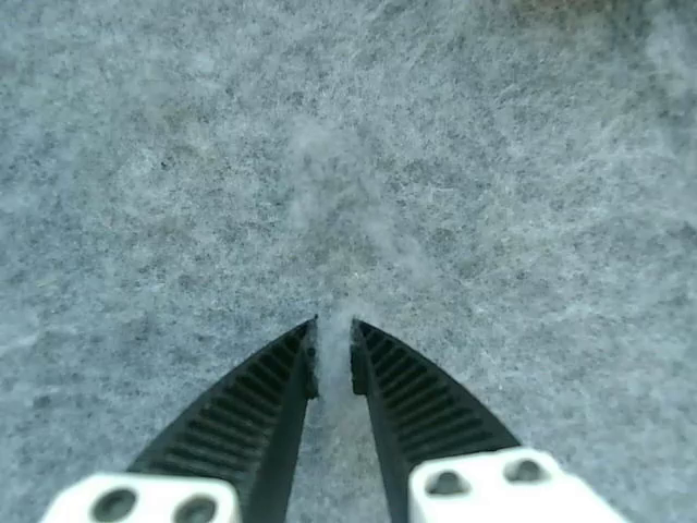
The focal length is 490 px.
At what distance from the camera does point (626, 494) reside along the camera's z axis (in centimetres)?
12.7

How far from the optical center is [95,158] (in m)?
0.15

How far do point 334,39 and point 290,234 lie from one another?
0.188ft

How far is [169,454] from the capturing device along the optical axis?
8.2 centimetres

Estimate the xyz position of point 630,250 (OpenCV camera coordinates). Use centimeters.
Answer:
(7.4, -0.3, 13.1)

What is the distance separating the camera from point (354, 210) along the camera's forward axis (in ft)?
0.45

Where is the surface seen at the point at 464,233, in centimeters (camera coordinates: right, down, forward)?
(3.2, -0.7, 13.5)

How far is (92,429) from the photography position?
0.463ft

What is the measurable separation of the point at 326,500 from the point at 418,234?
0.08 metres

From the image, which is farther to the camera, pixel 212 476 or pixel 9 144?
pixel 9 144

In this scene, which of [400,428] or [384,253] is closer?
[400,428]

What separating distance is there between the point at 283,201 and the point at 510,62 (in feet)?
0.24

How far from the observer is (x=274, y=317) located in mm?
138

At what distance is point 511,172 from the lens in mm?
135

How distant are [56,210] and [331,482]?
0.11 metres

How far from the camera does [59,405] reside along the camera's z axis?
0.14 m

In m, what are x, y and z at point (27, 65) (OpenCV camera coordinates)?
(-0.097, -0.059, 0.149)

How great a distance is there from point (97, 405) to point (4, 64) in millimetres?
107

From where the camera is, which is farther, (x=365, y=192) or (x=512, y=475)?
(x=365, y=192)

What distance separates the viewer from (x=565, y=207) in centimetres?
13.3

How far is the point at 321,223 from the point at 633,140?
0.285 ft
